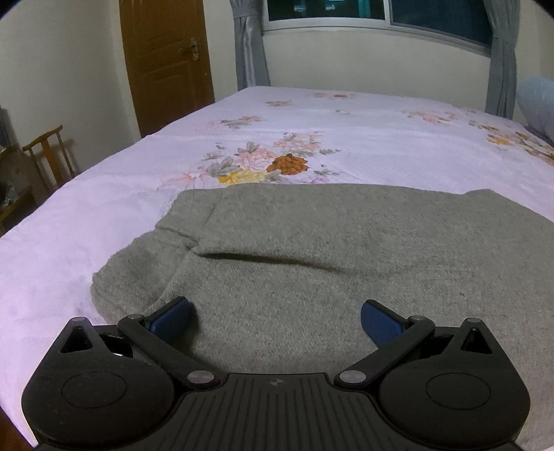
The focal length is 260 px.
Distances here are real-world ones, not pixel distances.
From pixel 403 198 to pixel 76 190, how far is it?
475 millimetres

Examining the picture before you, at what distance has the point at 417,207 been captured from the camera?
197 millimetres

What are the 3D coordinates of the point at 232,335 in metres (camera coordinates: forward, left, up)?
(0.124, 0.023, -0.048)

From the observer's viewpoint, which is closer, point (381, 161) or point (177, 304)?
point (177, 304)

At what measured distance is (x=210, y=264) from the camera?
159mm

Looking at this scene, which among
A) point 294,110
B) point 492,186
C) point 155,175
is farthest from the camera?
point 294,110

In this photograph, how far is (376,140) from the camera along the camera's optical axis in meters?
0.407

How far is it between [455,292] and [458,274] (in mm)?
17

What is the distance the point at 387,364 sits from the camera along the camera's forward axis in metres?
0.067

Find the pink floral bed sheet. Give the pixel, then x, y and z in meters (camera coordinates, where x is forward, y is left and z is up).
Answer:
[103, 215], at (0.273, 0.218, 0.032)

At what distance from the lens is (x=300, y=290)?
0.478ft

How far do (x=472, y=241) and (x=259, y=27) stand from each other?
1782mm

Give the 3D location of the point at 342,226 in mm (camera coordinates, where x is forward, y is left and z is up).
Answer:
(180, -46, 11)

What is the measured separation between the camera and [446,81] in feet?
3.872

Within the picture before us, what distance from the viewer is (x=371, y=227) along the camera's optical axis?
0.178 m

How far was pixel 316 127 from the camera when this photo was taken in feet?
1.598

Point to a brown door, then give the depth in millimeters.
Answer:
[166,62], 1533 millimeters

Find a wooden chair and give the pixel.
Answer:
(48, 156)

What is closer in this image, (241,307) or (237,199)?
(241,307)

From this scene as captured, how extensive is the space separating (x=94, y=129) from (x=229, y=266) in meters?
2.234
